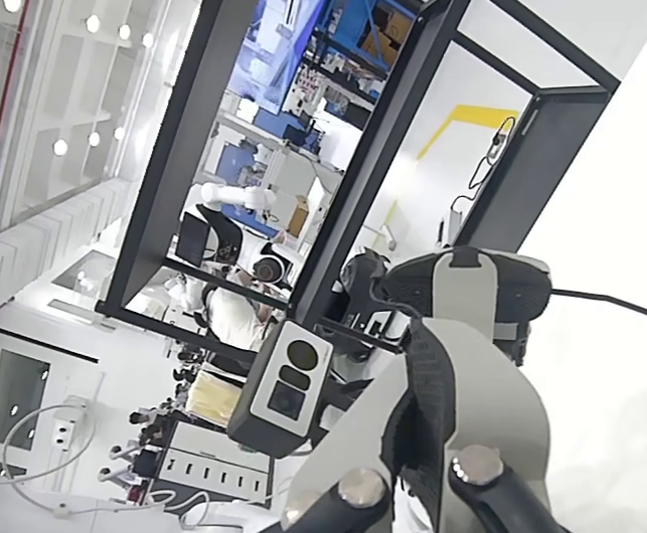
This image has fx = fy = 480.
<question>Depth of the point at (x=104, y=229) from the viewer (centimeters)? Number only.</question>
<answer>536.7</answer>
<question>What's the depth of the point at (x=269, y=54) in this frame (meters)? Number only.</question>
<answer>2.739</answer>
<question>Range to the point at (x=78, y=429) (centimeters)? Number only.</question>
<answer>422.2</answer>
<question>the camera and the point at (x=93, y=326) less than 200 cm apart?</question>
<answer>No</answer>
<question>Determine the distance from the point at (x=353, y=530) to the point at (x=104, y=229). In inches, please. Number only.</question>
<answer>225.3</answer>
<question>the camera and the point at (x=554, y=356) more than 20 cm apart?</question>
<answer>Yes</answer>
